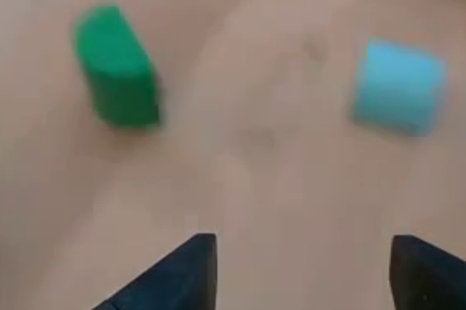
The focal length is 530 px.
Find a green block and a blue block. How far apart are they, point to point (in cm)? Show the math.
Green block: pixel (110, 53), depth ≈ 18.0 cm
Blue block: pixel (401, 80), depth ≈ 19.8 cm
Difference across the image ≈ 10.4 cm
Depth difference = 19.8 - 18.0 = 1.8 cm
Distance = √(difference across the image² + depth difference²) = √(10.4² + 1.8²) = 10.6 cm
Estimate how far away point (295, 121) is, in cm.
20.6
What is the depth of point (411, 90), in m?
0.20
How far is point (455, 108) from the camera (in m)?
0.21
